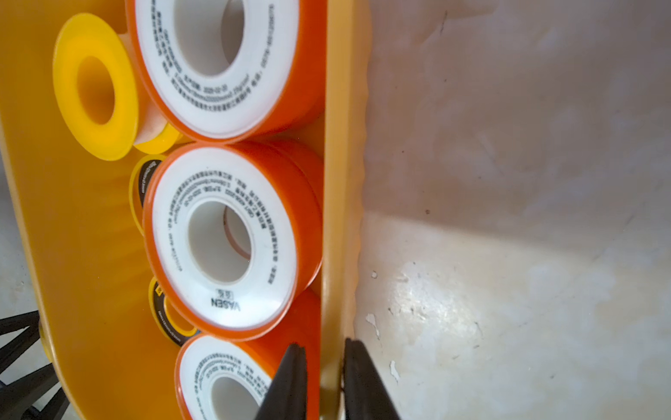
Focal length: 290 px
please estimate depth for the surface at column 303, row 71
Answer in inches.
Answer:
The camera is 4 inches from the surface at column 303, row 71.
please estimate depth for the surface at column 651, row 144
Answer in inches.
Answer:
The camera is 4 inches from the surface at column 651, row 144.
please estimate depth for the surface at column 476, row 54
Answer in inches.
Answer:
The camera is 4 inches from the surface at column 476, row 54.
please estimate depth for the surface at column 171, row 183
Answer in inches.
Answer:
The camera is 4 inches from the surface at column 171, row 183.
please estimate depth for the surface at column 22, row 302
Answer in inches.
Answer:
The camera is 12 inches from the surface at column 22, row 302.
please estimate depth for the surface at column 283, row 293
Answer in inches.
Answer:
The camera is 4 inches from the surface at column 283, row 293.
